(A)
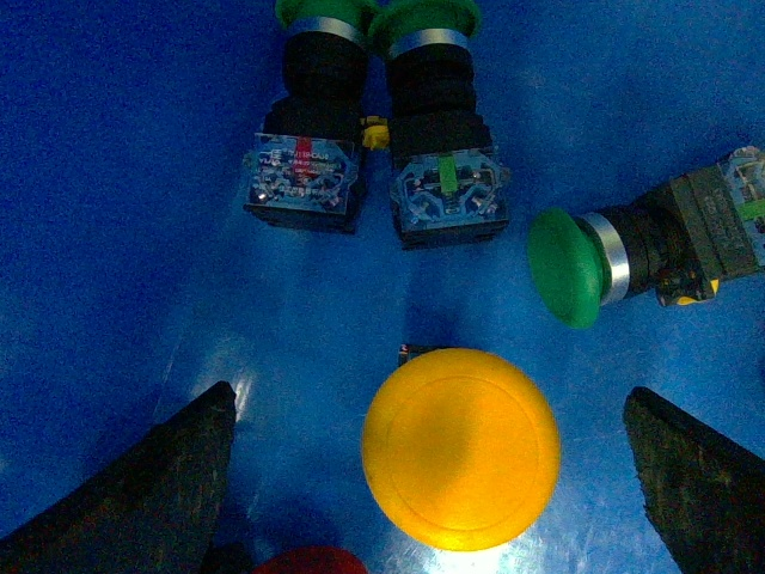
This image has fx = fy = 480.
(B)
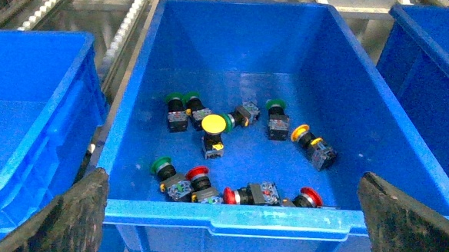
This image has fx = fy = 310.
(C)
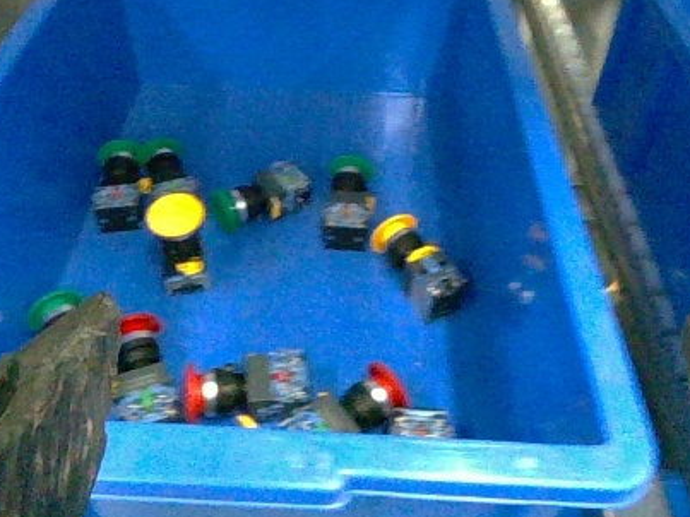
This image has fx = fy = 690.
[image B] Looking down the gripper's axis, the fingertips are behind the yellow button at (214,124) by 38.7 centimetres.
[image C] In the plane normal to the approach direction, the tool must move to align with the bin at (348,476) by 0.2 centimetres left and 14.1 centimetres down.
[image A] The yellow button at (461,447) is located 1.7 centimetres from the end effector's fingertips.
